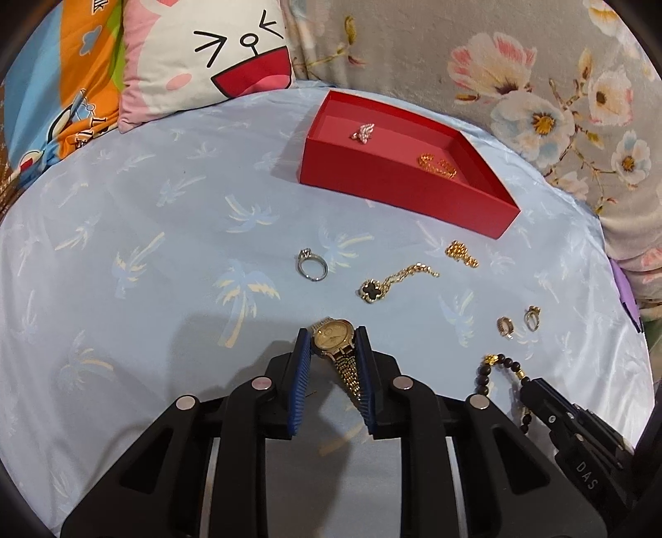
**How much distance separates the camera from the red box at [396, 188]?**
Around 227 mm

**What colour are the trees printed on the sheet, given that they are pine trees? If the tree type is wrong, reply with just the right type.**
Palm

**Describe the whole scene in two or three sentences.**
A black gripper is holding a watch above a light blue sheet with a palm tree pattern. Several pieces of jewellery are spread over the sheet, and an open box at the back has more inside. Cushions and floral fabric are visible behind it.

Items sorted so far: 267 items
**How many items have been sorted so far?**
267 items

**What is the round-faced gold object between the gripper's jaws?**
It is a gold wristwatch.

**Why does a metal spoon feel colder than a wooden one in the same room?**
Metal conducts heat away from your hand faster than wood does.

